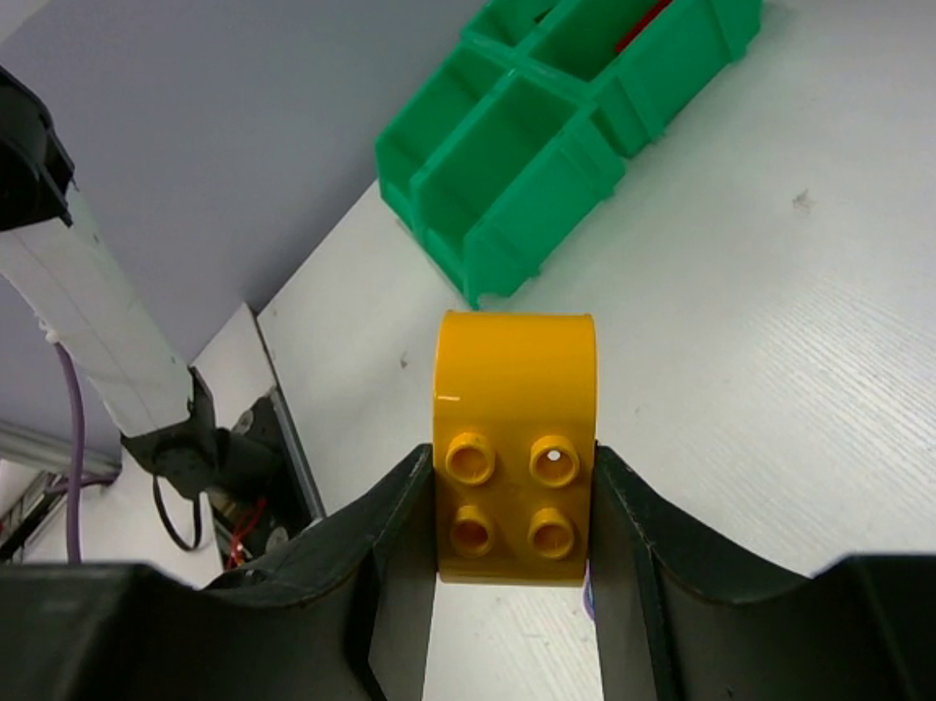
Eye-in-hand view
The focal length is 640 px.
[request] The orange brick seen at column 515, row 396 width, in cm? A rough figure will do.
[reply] 3 cm
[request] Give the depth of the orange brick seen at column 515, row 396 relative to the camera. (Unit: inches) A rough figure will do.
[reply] 5 in
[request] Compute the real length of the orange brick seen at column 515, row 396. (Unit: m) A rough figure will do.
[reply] 0.06 m
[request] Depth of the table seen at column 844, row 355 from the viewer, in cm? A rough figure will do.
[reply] 36 cm
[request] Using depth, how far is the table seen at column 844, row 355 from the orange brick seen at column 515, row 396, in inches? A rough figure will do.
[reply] 12 in
